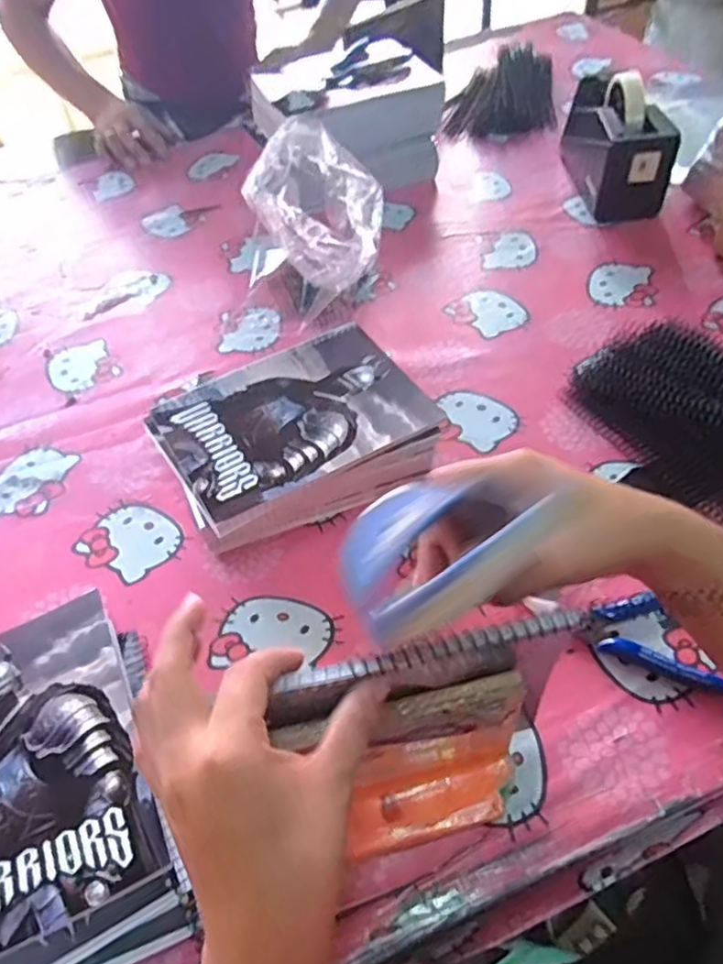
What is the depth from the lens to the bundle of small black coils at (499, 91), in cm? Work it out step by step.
Opposite edges: (443, 112), (555, 112)
Real span across the view ≈ 17.0 cm
Span in the image = 555 − 443 = 112 px
Focal length ≈ 660 px
Depth = focal length × real span / span in the image = 660 × 17.0 / 112 = 100.2 cm
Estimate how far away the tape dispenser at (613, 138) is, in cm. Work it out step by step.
Opposite edges: (622, 71), (622, 222)
Real span across the view ≈ 18.3 cm
Span in the image = 222 − 71 = 151 px
Depth = focal length × real span / span in the image = 660 × 18.3 / 151 = 80.0 cm
